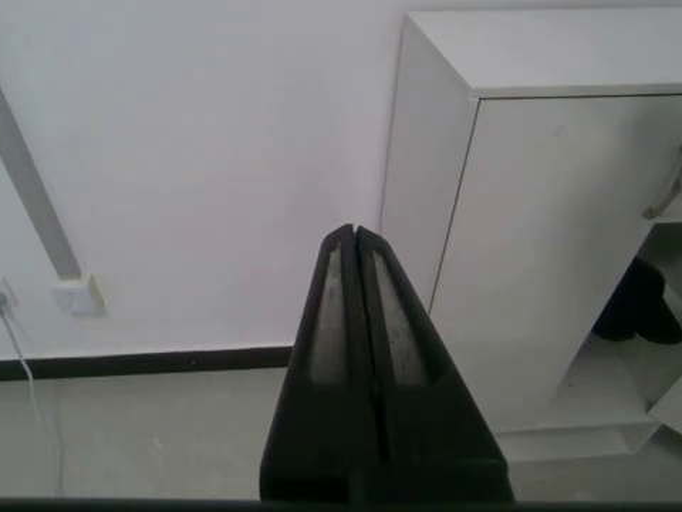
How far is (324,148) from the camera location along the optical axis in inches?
24.13

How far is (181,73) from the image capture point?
20.83 inches

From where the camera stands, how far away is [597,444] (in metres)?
0.83

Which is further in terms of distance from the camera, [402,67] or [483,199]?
[402,67]

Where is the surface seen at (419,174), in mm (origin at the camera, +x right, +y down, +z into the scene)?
(80, -84, 485)

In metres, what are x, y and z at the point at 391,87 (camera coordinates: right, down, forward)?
(0.060, -0.204, 0.571)

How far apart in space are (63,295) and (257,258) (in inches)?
11.85

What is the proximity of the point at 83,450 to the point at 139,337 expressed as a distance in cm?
20.4

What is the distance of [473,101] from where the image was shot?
34.3 centimetres

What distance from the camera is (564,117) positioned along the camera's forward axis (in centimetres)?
36.2

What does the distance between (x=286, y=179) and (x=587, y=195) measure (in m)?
0.37

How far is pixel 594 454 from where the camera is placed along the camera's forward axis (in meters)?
0.82

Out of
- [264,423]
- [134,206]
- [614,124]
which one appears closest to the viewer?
[614,124]

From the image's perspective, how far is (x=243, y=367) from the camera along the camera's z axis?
2.835 feet

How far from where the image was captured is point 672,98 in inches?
14.51

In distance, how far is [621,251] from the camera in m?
0.47

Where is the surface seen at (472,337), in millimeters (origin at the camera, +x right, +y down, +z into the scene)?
(147, 92, 533)

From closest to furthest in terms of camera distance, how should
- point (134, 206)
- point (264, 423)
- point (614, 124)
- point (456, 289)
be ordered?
point (614, 124)
point (456, 289)
point (134, 206)
point (264, 423)

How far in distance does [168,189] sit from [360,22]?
0.32m

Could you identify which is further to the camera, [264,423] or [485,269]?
[264,423]

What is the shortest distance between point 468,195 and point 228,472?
2.000ft

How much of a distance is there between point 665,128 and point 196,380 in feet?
2.55

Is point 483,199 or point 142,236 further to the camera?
point 142,236
